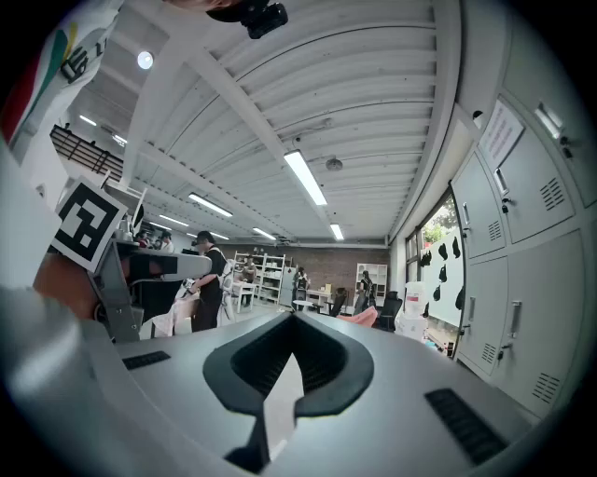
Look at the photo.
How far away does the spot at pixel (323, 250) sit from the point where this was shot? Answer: approx. 197 inches
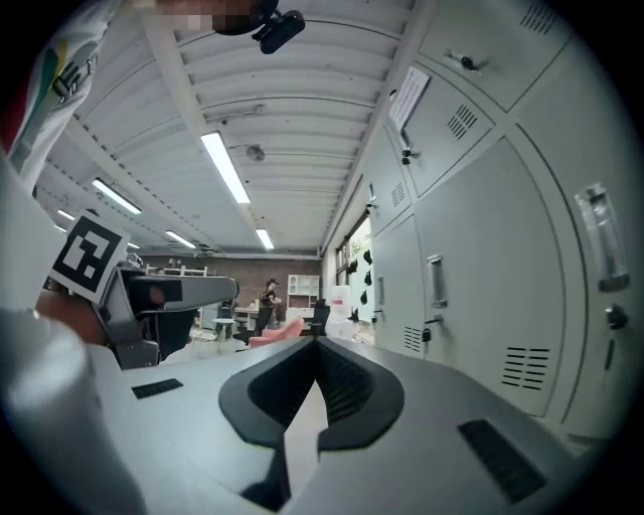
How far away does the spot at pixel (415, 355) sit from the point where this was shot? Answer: approx. 13 inches
